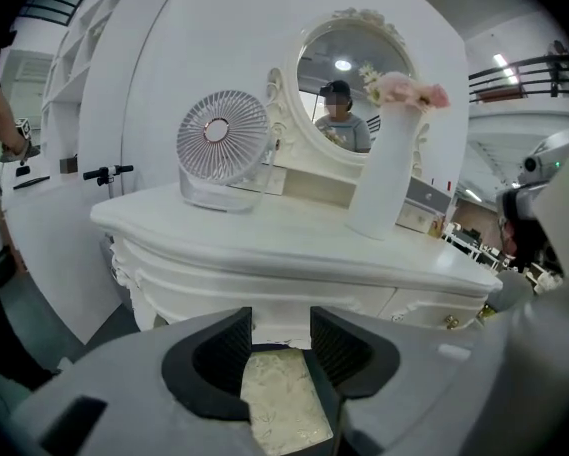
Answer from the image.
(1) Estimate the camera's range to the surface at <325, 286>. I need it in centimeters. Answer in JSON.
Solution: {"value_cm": 17}
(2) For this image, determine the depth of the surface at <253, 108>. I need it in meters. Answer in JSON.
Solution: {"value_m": 0.18}
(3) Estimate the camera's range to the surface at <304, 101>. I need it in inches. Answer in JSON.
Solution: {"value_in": 18}
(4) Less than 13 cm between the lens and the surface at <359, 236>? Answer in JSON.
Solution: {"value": false}
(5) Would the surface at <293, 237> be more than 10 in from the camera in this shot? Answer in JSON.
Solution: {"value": false}
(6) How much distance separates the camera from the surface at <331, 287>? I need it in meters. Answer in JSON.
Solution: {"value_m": 0.17}
